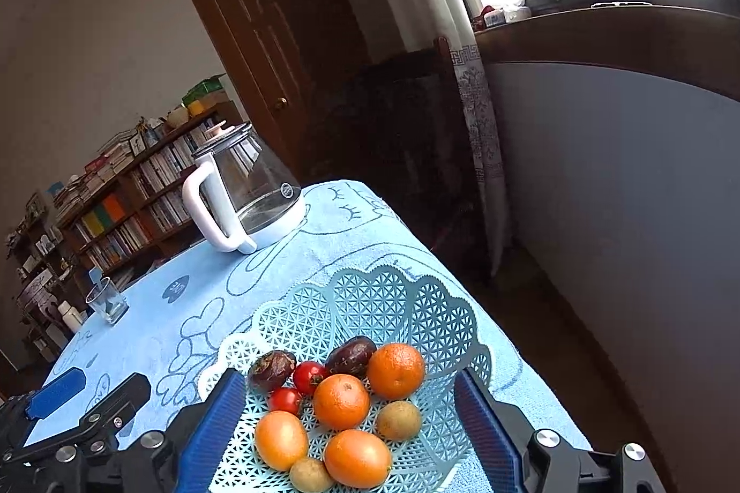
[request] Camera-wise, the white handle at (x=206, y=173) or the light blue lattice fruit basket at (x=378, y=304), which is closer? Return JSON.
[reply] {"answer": "light blue lattice fruit basket"}
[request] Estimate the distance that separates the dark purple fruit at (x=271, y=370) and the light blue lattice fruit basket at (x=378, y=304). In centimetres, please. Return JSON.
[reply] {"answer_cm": 10.1}
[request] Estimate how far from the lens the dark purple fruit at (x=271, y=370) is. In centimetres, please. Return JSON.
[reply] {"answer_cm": 23.8}
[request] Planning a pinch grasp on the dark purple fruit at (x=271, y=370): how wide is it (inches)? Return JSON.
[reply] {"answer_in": 1.1}
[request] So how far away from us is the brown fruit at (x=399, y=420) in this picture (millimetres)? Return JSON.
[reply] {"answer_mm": 190}
